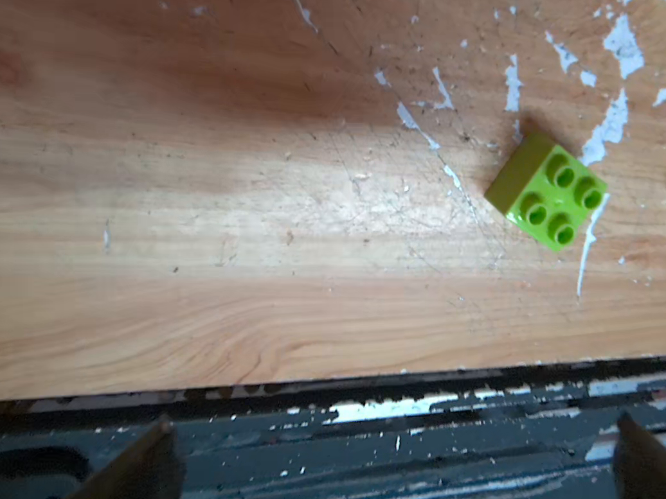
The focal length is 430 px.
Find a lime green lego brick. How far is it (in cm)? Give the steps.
Pixel: (544, 192)
Opposite edges: (507, 161), (584, 221)
Apparent span = sqrt((584 - 507)**2 + (221 - 161)**2) = 98 px
Real span ~ 3.7 cm
Distance = focal length * real span / apparent span = 430 * 3.7 / 98 = 16.2 cm
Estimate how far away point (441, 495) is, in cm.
24.4
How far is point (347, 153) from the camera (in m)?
0.16
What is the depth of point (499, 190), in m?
0.17
